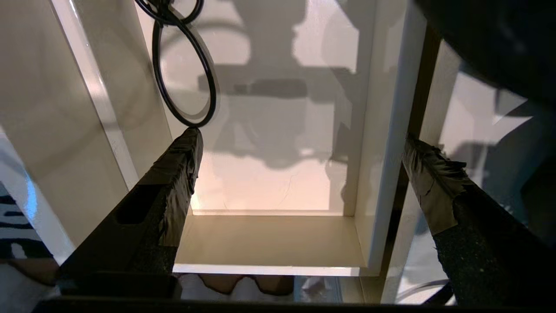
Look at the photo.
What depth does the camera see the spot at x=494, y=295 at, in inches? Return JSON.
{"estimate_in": 2.9}
